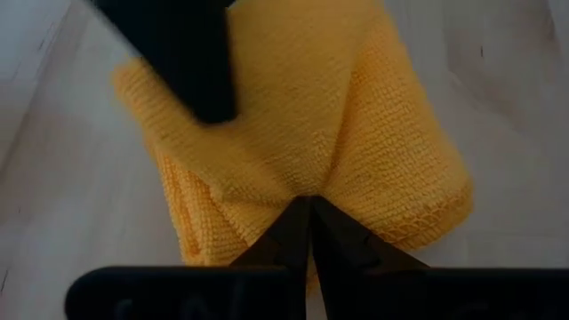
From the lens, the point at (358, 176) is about 4.0 inches away.
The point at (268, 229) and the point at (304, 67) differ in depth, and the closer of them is the point at (268, 229).
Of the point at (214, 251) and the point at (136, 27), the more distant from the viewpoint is the point at (214, 251).
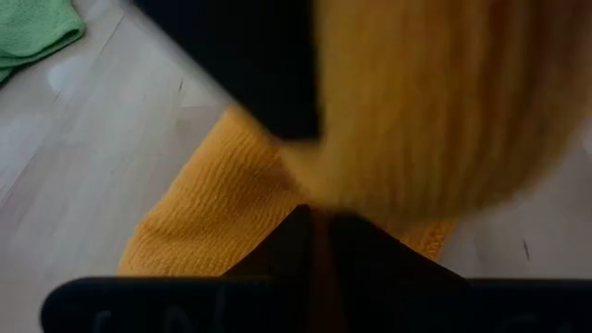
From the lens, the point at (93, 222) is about 5.6 inches away.
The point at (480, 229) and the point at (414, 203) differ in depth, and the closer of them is the point at (414, 203).
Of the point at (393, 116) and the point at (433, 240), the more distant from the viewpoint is the point at (433, 240).
